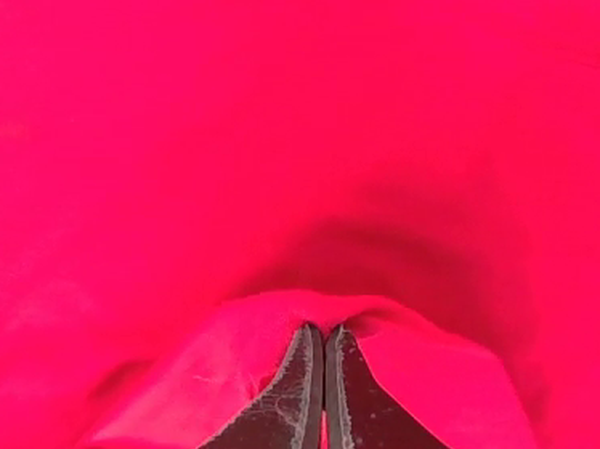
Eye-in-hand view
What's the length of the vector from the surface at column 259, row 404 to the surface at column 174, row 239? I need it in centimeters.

roughly 15.4 centimeters

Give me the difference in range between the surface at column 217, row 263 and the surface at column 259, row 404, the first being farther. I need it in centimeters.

roughly 14.7 centimeters

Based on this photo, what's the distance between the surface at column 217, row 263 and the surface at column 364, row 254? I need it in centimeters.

roughly 5.7 centimeters

